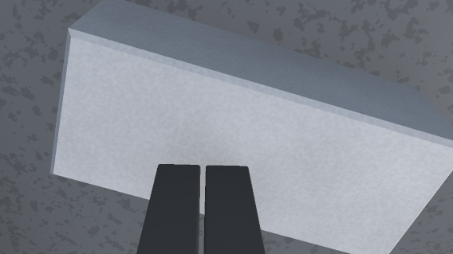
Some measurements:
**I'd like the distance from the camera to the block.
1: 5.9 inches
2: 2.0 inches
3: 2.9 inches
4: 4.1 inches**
3: 2.9 inches

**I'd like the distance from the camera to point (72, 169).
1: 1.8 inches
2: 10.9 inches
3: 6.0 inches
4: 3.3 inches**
4: 3.3 inches

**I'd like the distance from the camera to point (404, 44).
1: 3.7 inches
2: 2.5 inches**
1: 3.7 inches

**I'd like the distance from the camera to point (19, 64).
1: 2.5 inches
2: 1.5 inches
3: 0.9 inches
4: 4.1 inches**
4: 4.1 inches

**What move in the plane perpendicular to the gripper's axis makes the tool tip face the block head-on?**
Right: 0.4 inches, then up: 0.7 inches

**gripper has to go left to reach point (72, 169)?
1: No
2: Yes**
2: Yes

